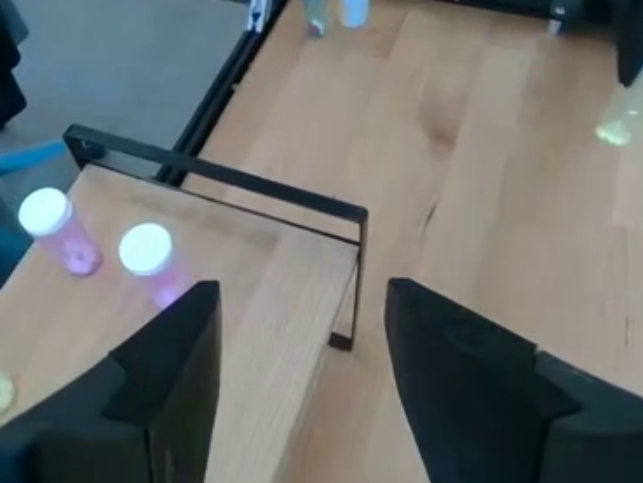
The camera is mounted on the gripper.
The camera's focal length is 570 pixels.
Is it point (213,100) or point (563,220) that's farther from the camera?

point (213,100)

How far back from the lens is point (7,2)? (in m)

1.091

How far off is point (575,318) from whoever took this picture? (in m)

0.470

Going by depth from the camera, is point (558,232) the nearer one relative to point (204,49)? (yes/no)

Yes

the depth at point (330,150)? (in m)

0.560

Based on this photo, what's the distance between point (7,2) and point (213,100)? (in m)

0.817

